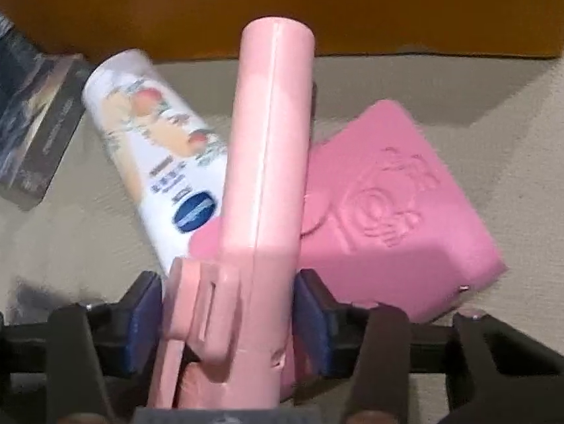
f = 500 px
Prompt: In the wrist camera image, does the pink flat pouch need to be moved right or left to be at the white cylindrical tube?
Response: left

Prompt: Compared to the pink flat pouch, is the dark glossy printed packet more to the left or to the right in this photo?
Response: left

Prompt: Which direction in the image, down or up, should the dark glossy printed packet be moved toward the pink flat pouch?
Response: down

